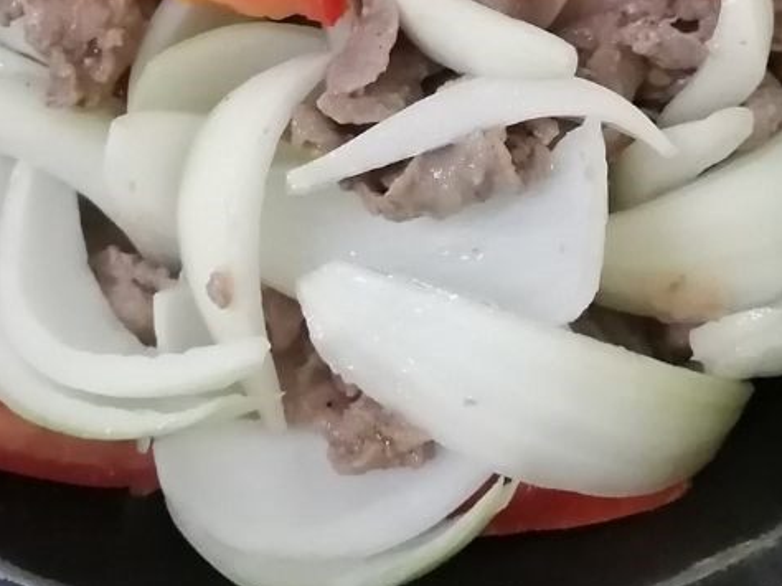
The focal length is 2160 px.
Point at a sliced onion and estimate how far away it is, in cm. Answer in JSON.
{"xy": [518, 385], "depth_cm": 31.9}
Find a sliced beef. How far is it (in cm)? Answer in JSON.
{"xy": [70, 15], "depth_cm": 34.4}
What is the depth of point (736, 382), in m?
0.343
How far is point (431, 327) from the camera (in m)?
0.322
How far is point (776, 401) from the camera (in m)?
0.353
